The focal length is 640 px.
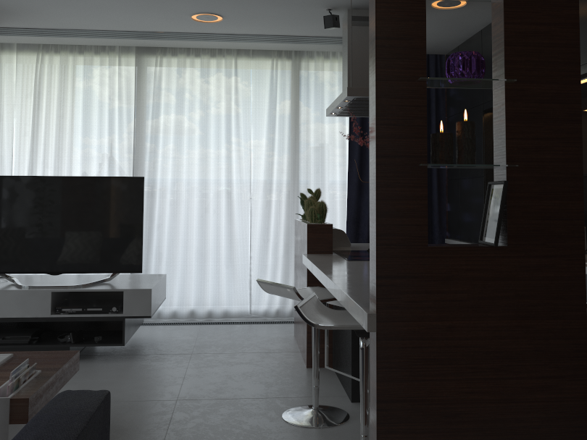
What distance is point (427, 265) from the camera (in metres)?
2.15

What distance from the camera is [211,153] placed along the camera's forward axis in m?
6.09

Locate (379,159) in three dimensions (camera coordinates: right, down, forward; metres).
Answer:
(0.29, -0.20, 2.13)

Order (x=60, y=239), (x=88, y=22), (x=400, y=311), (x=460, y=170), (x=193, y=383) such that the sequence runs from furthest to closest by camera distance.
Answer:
(x=460, y=170) → (x=88, y=22) → (x=60, y=239) → (x=193, y=383) → (x=400, y=311)

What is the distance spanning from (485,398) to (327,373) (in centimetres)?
219

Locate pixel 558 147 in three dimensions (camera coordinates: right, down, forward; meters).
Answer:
(0.91, -0.25, 2.18)

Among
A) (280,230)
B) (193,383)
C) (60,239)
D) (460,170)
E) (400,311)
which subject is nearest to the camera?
(400,311)

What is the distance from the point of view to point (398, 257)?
84.4 inches

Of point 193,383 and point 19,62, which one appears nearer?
point 193,383

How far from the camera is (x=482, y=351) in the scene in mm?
2179

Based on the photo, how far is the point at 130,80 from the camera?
19.6 feet

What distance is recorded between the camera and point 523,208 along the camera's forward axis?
2174 mm

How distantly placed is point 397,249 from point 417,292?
155 millimetres

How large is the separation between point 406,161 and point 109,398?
4.14ft

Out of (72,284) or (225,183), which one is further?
(225,183)

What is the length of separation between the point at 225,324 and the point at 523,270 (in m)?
4.03

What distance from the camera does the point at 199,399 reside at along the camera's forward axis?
3749 millimetres

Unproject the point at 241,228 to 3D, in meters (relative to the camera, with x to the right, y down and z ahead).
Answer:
(-0.49, 0.07, 6.10)

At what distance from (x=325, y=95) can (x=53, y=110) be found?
2577 mm

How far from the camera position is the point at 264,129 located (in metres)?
6.12

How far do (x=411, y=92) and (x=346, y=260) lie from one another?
196cm

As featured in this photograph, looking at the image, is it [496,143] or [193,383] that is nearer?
[496,143]

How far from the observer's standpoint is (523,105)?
85.1 inches
